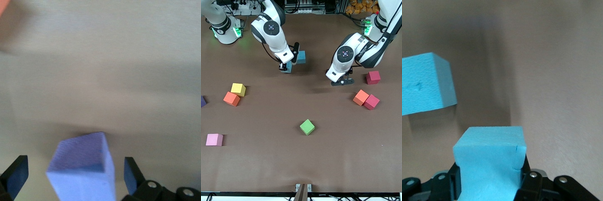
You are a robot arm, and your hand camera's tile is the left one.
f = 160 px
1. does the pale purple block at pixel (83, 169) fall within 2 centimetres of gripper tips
Yes
